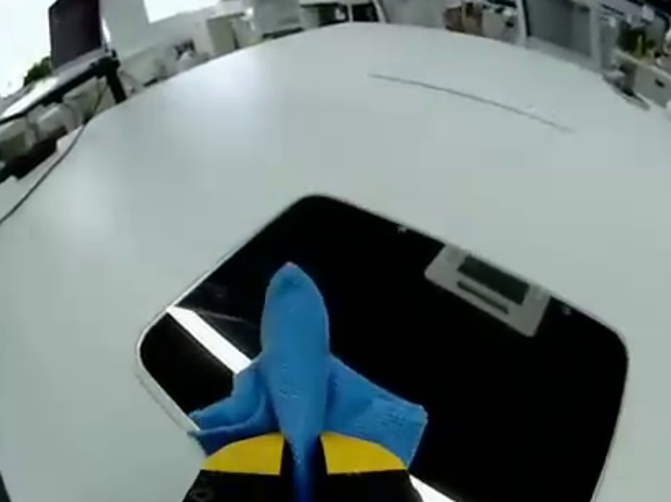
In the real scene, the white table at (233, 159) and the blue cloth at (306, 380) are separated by 0.245 m, point to point.
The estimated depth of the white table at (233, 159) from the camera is 0.301 m.
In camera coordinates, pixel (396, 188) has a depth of 0.247 m.
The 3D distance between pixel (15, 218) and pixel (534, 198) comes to 0.553 m.
